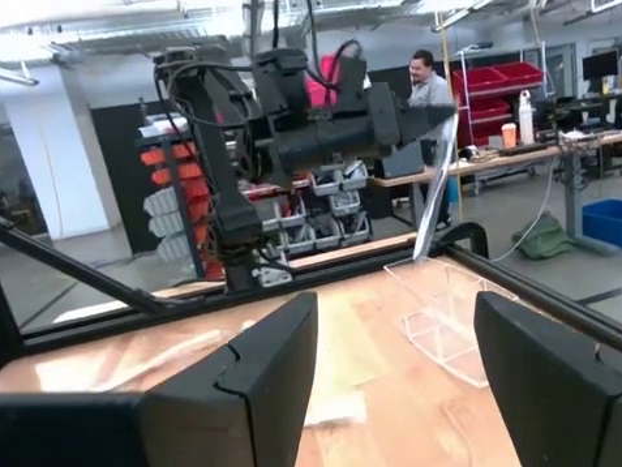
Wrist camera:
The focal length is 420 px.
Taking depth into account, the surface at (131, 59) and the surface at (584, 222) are 4.63 metres apart.
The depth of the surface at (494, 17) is 4.52 metres.
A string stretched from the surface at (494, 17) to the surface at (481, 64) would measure 0.51 metres.
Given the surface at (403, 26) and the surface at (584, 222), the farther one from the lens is the surface at (403, 26).
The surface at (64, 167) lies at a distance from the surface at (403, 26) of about 4.00 metres.
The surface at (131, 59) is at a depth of 4.67 metres.
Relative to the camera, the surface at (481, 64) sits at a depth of 4.64 metres.
